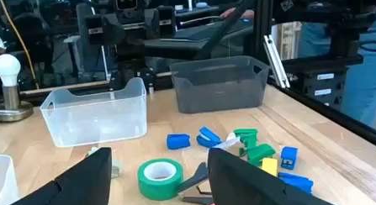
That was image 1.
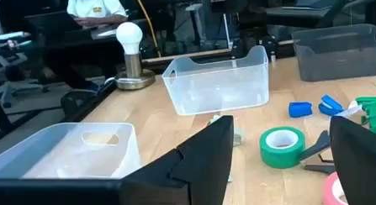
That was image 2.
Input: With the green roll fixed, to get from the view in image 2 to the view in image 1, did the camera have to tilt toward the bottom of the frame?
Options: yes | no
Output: no
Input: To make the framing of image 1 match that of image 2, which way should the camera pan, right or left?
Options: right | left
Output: left
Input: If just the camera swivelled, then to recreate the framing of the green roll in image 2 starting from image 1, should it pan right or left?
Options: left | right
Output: left
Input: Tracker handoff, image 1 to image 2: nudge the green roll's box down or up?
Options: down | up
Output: up
